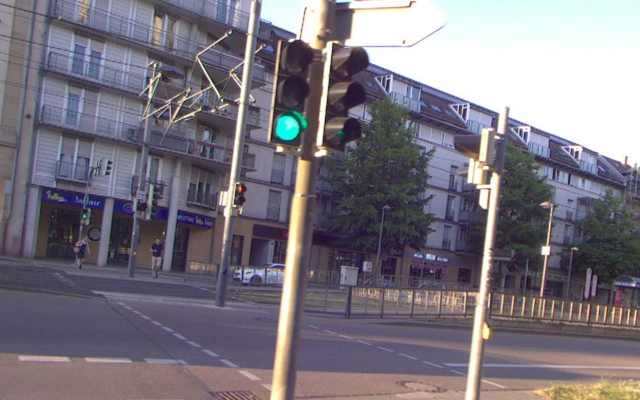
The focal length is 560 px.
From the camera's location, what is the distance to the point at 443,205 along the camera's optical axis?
52337 mm

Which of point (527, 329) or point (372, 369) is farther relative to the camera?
point (527, 329)

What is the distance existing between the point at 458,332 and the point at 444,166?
36804 millimetres

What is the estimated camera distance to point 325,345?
10.8 metres

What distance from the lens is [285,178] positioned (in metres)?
44.0

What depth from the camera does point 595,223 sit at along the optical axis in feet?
187

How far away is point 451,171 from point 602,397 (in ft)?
152

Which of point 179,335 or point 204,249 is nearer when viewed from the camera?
point 179,335

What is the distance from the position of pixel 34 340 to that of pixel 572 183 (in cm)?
6433

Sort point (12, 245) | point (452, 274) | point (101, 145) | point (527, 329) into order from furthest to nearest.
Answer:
point (452, 274) → point (101, 145) → point (12, 245) → point (527, 329)

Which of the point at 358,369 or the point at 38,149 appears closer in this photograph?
the point at 358,369

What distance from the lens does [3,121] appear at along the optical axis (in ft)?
101

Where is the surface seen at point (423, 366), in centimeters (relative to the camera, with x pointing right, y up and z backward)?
(183, -282, -953)

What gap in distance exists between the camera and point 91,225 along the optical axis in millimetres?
31453

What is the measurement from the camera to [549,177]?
50.0 meters

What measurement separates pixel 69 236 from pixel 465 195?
112 ft

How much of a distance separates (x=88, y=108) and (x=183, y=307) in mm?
22399

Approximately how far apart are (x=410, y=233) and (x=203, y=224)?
14.2 meters

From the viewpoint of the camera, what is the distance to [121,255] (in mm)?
42441

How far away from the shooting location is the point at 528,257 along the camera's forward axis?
48.0 m

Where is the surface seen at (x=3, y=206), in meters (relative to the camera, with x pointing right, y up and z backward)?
(-16.45, -0.43, -30.57)

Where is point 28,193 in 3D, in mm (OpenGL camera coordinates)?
(-15488, 224, -31300)

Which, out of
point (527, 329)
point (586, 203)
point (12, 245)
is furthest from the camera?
point (586, 203)
